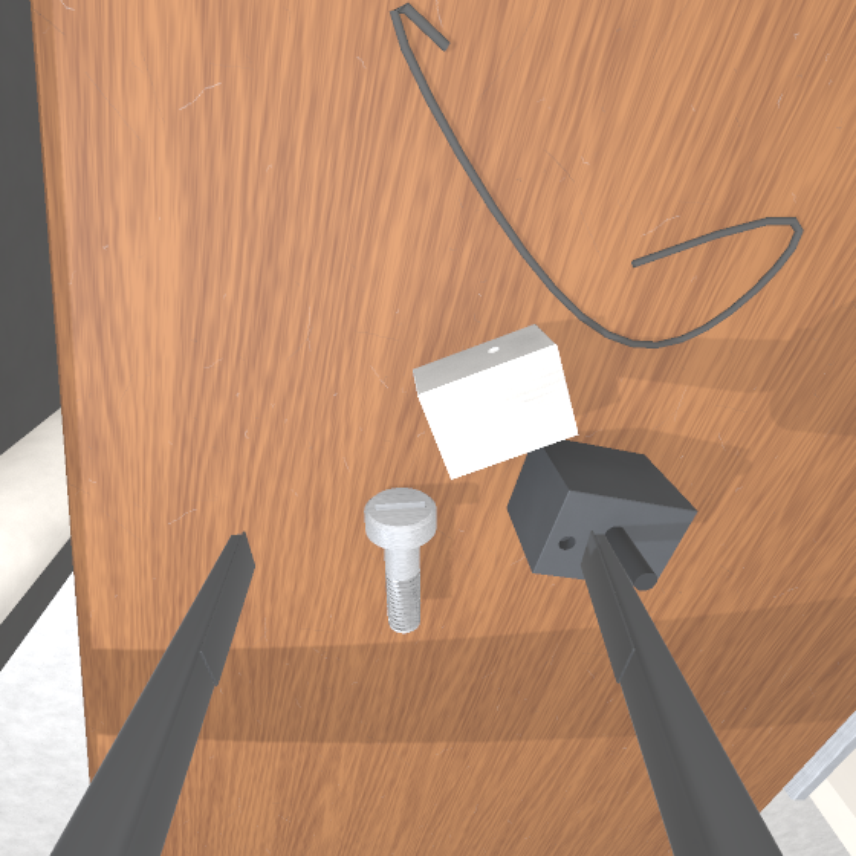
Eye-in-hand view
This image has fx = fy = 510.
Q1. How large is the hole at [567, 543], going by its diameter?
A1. 8mm

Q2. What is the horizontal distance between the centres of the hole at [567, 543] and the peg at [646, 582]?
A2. 23mm

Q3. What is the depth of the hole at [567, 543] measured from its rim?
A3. 6mm

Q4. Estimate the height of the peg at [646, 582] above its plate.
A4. 31mm

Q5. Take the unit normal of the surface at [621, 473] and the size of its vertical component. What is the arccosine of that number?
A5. 90 degrees

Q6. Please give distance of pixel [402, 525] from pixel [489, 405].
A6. 74mm

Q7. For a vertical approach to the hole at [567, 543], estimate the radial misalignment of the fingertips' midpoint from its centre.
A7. 102mm

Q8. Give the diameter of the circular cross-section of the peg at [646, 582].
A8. 10mm

